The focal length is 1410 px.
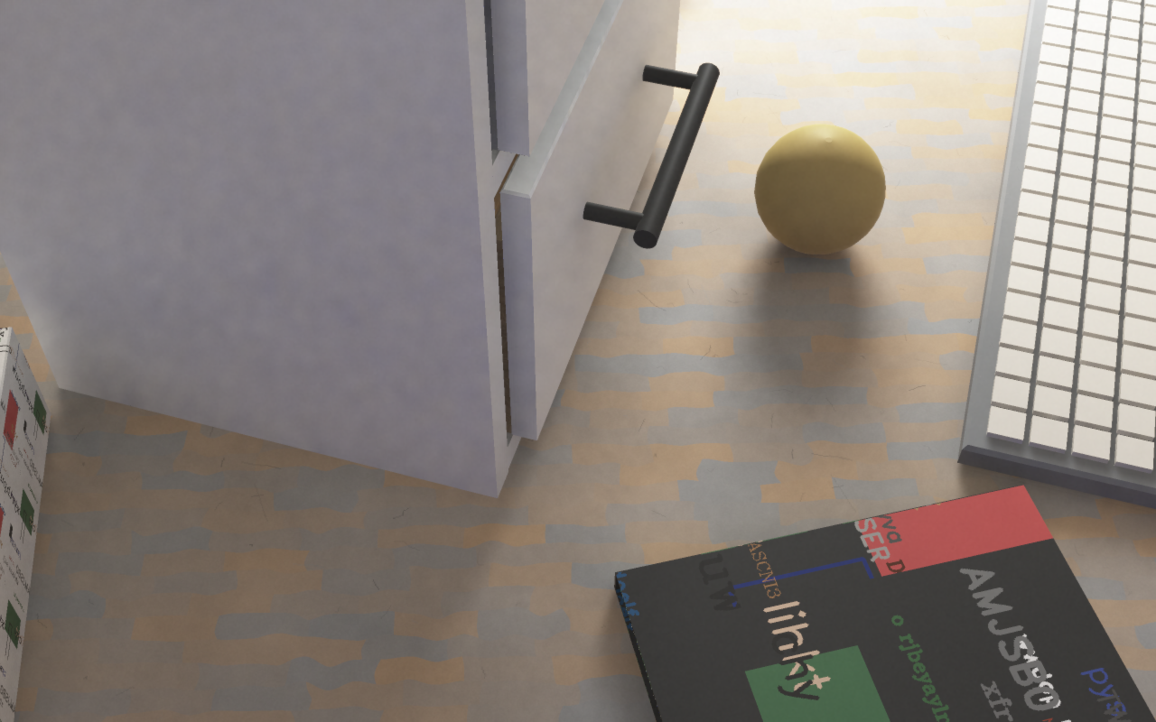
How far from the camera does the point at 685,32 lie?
0.86 meters

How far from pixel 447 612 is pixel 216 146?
0.22m

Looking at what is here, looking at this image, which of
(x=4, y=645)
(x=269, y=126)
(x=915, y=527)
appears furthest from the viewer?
(x=915, y=527)

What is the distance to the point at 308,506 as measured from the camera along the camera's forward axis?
0.64m

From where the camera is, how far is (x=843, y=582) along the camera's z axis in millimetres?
596

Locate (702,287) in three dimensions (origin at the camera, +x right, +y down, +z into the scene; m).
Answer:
(0.064, -0.038, 0.724)

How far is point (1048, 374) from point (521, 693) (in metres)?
0.29

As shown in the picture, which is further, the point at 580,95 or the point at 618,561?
the point at 618,561

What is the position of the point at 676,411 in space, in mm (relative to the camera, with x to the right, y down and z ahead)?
(47, 24, 671)

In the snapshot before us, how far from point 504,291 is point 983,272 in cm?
29.0

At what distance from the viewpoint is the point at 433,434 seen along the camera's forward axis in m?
0.61

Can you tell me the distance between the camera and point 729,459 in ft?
2.14

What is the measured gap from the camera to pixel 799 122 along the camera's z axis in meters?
0.81

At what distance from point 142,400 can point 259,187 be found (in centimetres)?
18.2

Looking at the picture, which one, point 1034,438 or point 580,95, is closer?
point 580,95

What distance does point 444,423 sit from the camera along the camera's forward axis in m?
0.61

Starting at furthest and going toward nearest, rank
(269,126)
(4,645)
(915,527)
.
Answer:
(915,527) → (4,645) → (269,126)

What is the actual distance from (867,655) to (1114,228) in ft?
0.96

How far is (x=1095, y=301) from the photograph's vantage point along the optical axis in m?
0.70

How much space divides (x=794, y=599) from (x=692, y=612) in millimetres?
43

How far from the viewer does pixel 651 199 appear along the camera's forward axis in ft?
2.05

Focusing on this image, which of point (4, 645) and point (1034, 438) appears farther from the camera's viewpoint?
point (1034, 438)

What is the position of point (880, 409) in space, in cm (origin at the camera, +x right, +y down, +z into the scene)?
(14.4, 2.3, 67.3)
